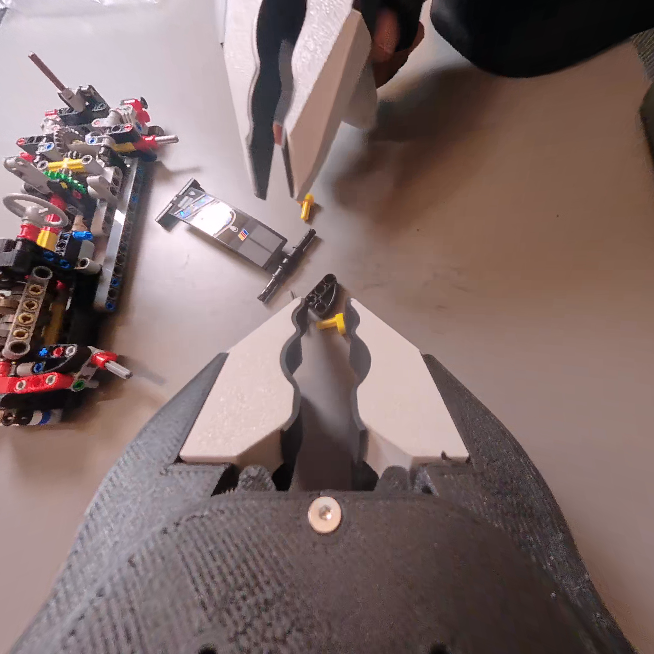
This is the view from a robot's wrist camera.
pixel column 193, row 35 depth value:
25.0 cm
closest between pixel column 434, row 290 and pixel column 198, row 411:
pixel column 198, row 411
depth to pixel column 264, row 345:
9.9 cm
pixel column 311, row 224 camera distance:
17.8 cm
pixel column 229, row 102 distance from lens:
22.0 cm
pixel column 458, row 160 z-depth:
17.9 cm
